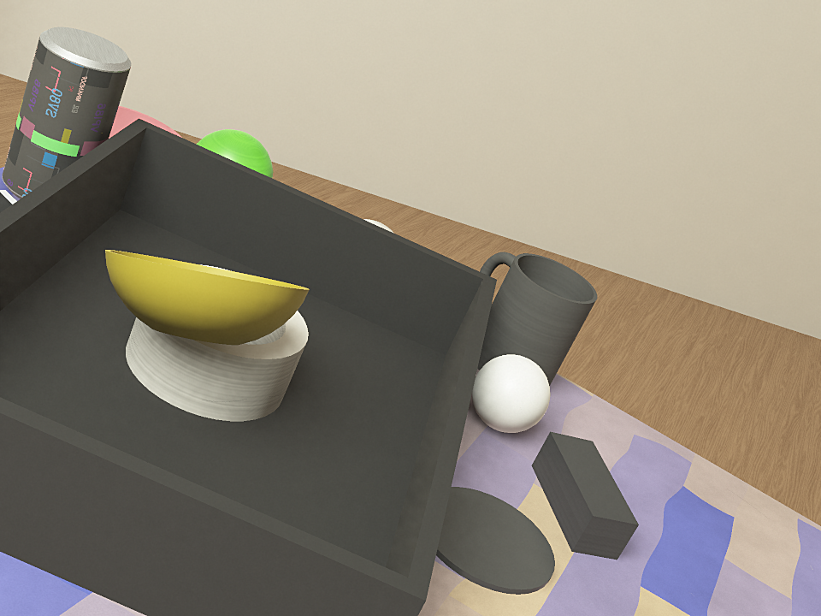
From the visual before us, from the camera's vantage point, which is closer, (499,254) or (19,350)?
(19,350)

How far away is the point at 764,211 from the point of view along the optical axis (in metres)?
3.932

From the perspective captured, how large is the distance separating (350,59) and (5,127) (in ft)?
3.290

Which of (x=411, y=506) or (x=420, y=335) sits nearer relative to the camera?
(x=411, y=506)

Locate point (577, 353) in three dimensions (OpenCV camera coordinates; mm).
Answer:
(466, 128, 3277)

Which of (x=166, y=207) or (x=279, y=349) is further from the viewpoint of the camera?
(x=166, y=207)

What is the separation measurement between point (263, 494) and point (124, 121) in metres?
0.447

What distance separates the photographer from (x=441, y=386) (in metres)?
0.834

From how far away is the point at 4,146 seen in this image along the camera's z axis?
116.87 inches

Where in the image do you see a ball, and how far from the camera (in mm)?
[510,393], 826 mm

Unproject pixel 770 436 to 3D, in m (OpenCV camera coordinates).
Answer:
(1.017, 0.363, 3.316)

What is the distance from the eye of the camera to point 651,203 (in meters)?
3.856

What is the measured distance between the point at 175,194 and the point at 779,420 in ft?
9.396

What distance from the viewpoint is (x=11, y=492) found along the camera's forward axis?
0.551 m

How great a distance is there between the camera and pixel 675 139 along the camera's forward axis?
147.74 inches

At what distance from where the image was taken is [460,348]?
0.818m

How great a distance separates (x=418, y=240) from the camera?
3522 mm

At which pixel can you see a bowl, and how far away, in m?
(201, 299), 0.629 m

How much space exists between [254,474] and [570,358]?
8.503 feet
